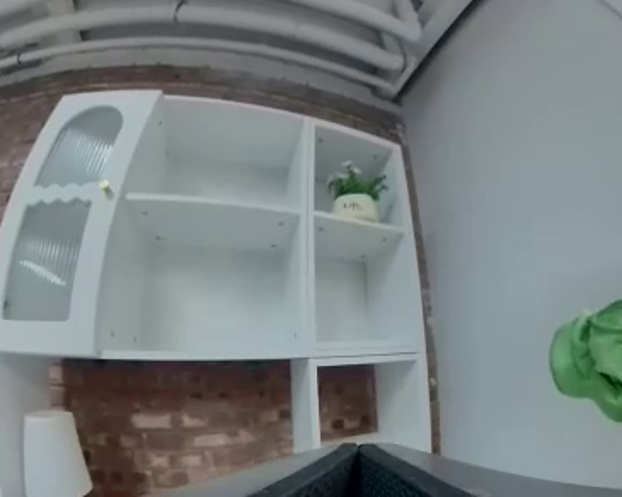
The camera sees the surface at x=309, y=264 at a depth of 56.3 centimetres.
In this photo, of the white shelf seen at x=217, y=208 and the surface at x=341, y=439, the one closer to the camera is the white shelf seen at x=217, y=208.
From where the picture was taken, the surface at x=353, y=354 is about 50.6 centimetres away.
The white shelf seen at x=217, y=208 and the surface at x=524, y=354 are 92.7 centimetres apart.
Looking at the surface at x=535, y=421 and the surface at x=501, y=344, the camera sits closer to the surface at x=535, y=421.
